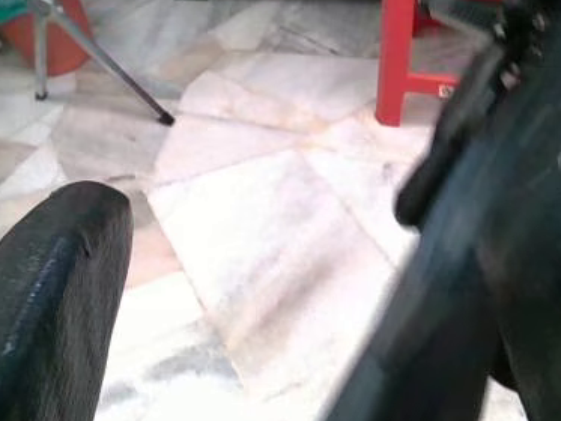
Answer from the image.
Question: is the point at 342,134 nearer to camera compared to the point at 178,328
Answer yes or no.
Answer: No

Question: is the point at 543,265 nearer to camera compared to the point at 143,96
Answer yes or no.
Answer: Yes

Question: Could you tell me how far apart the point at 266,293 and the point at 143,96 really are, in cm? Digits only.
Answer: 52.7

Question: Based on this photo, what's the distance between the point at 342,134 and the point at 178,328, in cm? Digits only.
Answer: 49.7

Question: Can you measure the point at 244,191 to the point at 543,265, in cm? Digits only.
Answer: 109.0

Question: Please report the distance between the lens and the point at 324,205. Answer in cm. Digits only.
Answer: 111.2

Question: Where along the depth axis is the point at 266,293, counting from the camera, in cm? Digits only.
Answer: 102.4

